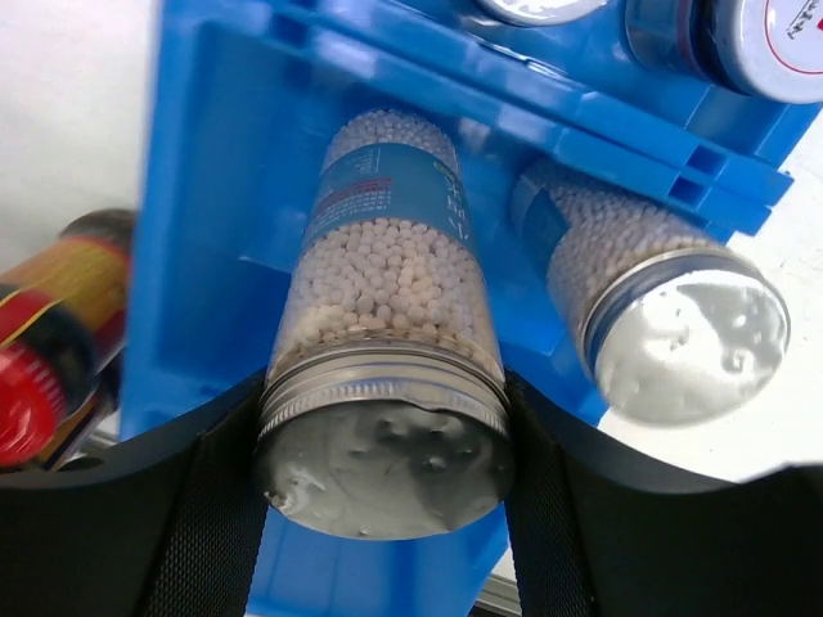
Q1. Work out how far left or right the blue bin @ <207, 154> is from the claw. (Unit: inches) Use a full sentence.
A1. To be in line with the blue bin @ <207, 154>, the fingertips should slide 3 inches to the left.

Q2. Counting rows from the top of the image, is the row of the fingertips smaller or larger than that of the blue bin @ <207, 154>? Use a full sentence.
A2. The row number is larger for the fingertips.

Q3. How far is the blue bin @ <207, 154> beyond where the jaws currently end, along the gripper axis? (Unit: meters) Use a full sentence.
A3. In the pointing direction, the distance still to close between the jaws and the blue bin @ <207, 154> is 0.08 meters.

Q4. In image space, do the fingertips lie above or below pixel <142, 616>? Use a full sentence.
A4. In the 2D image, the fingertips are above pixel <142, 616>.

